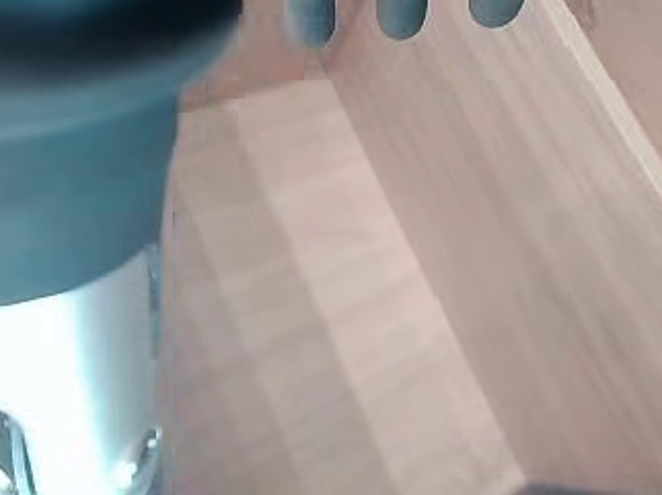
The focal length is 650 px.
What depth does the camera see point <40, 333> at in centimetres? Leave out the unit. -> 7.2
whats closer to the camera point <648, 385> or point <212, 107> -> point <648, 385>
Find which of point <29, 189> and point <66, 463> lies farther from the camera. -> point <66, 463>
Given 3.6 cm, is point <54, 335> nearer the camera than that? -> no
